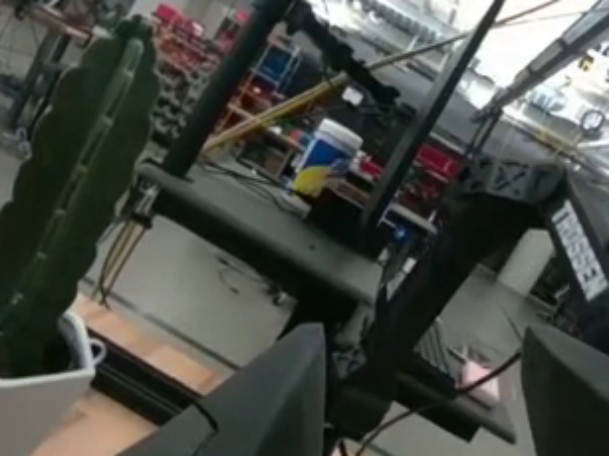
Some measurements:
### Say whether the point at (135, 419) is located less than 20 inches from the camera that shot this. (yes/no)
no

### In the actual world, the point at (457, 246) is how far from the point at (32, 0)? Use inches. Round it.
158

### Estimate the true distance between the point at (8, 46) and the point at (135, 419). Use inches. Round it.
165

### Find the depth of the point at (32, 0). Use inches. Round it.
156

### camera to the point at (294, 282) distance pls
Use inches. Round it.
40

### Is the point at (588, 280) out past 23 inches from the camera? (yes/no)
no

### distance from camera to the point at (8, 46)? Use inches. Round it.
168

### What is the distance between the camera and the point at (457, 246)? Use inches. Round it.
24

